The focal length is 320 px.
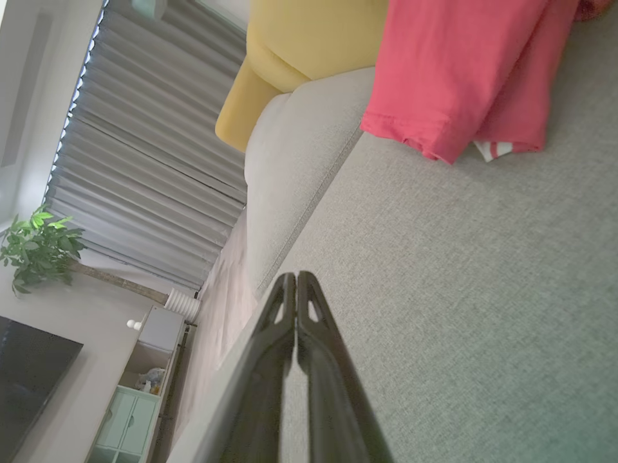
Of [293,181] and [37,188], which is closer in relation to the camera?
[293,181]

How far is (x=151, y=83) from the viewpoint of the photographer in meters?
3.17

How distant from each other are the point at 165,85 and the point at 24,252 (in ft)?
6.75

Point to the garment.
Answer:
(461,70)

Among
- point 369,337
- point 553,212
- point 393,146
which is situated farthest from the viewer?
point 393,146

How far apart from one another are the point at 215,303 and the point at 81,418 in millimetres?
1261

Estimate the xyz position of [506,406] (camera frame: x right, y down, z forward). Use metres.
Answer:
(0.082, 0.072, 0.127)

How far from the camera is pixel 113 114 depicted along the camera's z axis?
3210mm

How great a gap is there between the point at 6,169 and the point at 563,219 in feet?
14.10

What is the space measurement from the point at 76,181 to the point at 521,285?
4.21 meters

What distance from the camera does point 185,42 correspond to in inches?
122.06

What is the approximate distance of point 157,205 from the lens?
3.61 meters

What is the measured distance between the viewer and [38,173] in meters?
3.26

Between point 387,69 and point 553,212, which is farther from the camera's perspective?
point 387,69

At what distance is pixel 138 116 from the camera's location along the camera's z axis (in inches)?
128.14

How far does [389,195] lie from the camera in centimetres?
26.9

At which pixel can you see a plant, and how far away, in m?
(38, 247), 2.685 m

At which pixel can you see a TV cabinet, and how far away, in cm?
(138, 399), 207.6 cm

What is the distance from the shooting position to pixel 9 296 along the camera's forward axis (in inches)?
100.68

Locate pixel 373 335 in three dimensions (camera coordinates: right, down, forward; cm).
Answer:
(4.2, 6.9, 20.7)
